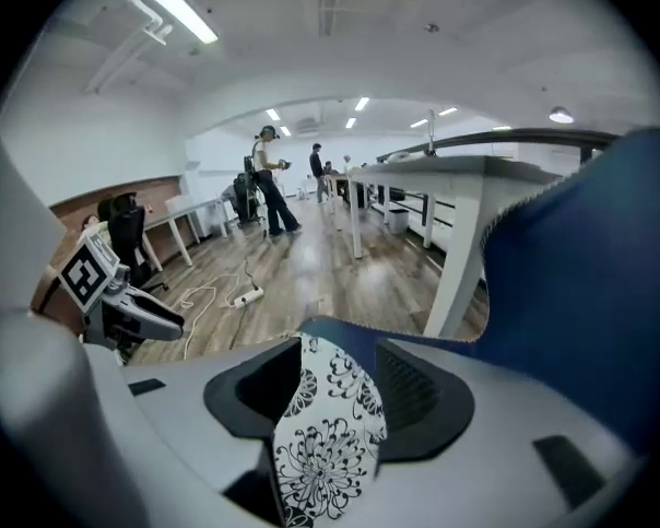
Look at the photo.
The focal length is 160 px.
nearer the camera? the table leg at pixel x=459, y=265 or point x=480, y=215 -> point x=480, y=215
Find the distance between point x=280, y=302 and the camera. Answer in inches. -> 43.9
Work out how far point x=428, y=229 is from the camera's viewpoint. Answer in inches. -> 53.6
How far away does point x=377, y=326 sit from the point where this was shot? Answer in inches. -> 32.9
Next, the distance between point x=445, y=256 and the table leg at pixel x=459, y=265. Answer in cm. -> 134.6
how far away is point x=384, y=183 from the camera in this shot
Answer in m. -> 0.545
